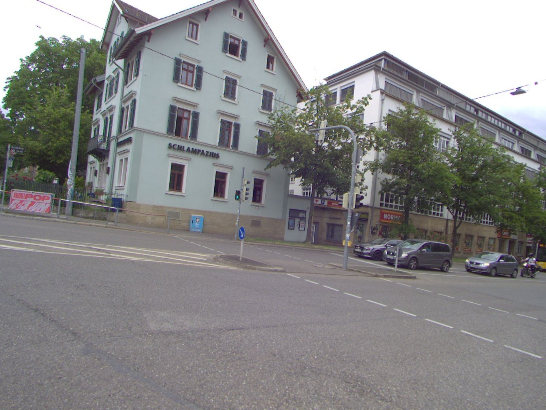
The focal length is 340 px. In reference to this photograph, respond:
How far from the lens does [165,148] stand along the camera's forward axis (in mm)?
21974

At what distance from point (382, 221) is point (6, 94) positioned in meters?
44.0

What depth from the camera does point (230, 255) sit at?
12.5m

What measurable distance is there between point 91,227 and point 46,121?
77.6 feet

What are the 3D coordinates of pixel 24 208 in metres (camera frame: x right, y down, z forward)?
(-12.02, 0.18, 16.82)

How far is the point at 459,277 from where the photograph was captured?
55.2ft

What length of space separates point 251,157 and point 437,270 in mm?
14522

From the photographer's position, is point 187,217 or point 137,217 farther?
point 187,217

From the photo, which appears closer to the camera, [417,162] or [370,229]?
[417,162]

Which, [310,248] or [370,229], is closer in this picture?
[310,248]

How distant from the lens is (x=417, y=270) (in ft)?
59.2

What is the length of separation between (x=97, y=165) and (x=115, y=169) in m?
5.52

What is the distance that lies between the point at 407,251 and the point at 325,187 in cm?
763

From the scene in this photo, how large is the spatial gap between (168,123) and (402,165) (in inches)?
793

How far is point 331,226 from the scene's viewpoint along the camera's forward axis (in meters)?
33.5

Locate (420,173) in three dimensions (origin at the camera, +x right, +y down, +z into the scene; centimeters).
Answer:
(1185, -245, 2657)

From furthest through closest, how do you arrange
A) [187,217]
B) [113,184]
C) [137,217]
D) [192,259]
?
[113,184]
[187,217]
[137,217]
[192,259]

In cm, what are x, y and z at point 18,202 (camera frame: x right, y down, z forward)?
(-1230, -9, 1682)

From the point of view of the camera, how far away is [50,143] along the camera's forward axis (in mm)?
33139

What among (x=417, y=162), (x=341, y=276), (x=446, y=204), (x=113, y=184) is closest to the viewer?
(x=341, y=276)

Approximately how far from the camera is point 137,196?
69.3ft

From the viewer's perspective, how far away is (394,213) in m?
33.6

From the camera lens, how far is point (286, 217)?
26.9 metres
